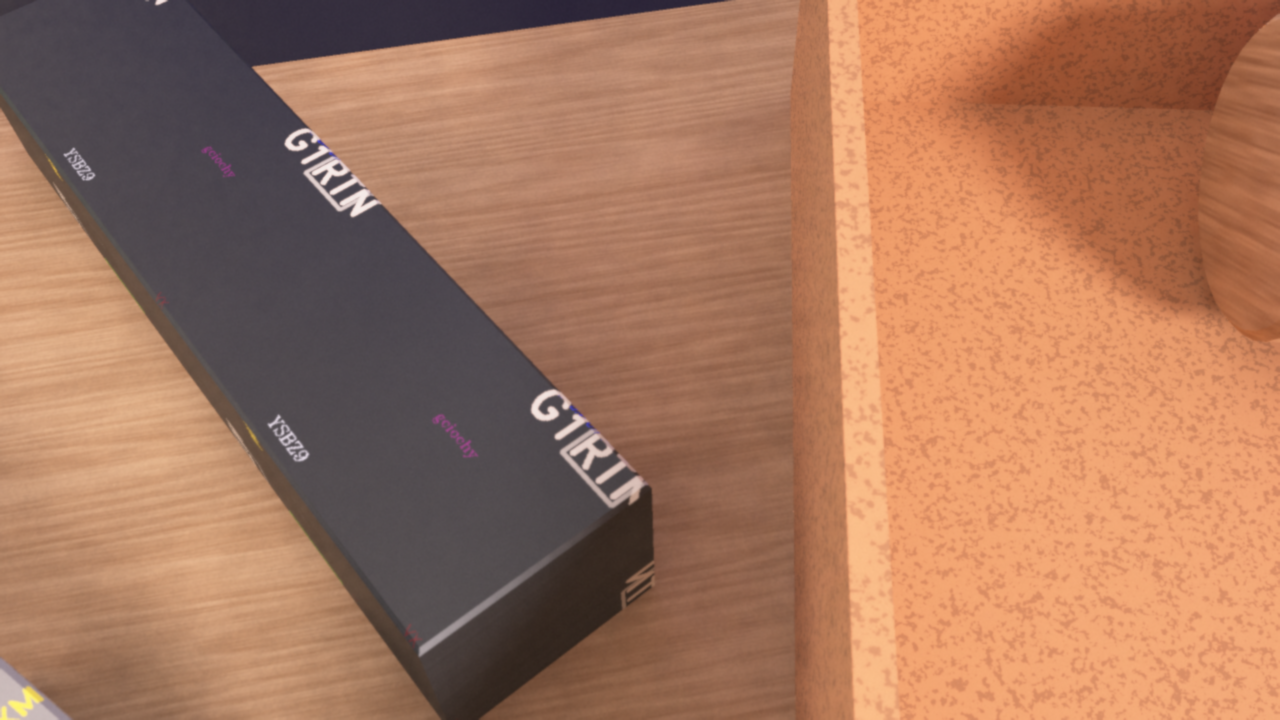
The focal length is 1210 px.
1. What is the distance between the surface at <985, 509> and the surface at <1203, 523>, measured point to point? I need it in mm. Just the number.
40
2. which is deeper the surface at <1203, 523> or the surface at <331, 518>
surface at <1203, 523>
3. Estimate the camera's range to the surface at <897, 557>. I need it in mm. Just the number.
220
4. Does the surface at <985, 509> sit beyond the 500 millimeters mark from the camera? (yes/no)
no
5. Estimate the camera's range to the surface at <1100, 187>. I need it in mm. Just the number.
273
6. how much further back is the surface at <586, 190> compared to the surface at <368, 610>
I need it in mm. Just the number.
75
